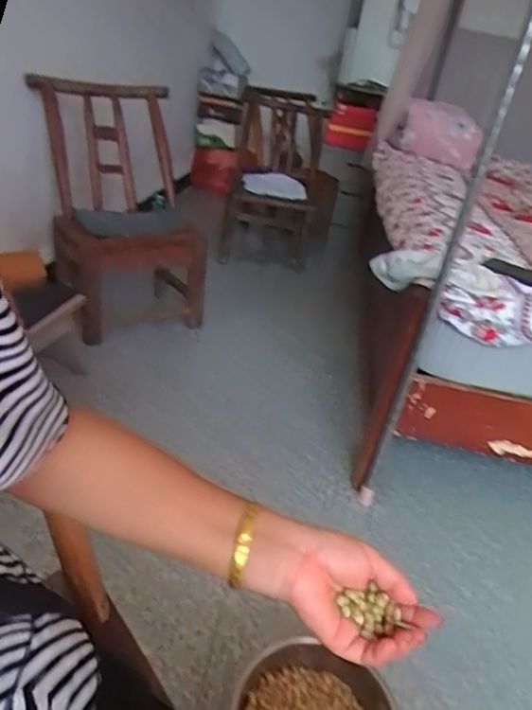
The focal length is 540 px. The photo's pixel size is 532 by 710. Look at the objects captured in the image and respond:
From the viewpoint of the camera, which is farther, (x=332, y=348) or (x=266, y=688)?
(x=332, y=348)

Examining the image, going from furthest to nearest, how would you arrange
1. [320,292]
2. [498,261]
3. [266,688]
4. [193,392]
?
[320,292] → [193,392] → [498,261] → [266,688]

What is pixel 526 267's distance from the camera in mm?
1048

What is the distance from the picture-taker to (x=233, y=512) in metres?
0.395

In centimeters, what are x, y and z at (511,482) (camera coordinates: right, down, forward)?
(55.9, 29.0, 123.1)

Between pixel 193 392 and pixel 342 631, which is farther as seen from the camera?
pixel 193 392

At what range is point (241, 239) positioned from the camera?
207.7cm

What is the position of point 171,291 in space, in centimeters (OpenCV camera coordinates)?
(-29.2, -19.8, 167.5)

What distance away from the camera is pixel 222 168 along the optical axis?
2.533 m

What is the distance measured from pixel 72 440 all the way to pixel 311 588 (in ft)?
0.671

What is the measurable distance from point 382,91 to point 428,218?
1.184 meters

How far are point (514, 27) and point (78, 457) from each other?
200.6 centimetres

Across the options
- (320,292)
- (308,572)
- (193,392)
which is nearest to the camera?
(308,572)

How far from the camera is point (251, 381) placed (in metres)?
1.453

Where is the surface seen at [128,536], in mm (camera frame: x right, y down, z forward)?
(-101, 133, 397)

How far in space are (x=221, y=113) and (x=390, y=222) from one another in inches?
55.96

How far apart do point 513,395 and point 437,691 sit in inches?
20.62

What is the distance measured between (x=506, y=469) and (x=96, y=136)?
132.5cm

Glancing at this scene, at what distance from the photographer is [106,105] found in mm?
1379

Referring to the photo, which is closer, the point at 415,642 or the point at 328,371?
the point at 415,642

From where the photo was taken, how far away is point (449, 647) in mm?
876

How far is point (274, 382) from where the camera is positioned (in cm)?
148.6

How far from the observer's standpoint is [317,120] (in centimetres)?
205.9
